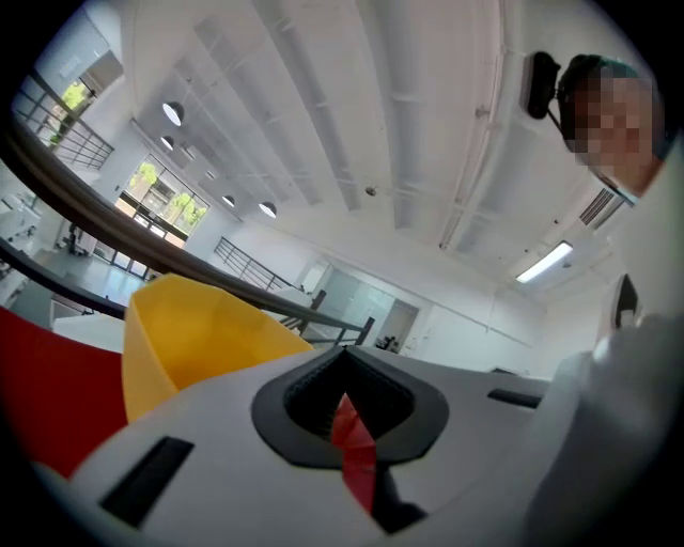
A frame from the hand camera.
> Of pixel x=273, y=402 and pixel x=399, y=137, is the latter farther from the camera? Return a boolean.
True
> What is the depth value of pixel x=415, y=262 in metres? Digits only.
3.64
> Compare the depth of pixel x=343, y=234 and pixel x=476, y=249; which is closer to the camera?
pixel x=476, y=249
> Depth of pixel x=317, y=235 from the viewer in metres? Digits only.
4.34
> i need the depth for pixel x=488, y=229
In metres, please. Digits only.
2.39
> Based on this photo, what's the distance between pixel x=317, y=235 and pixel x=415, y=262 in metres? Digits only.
2.62
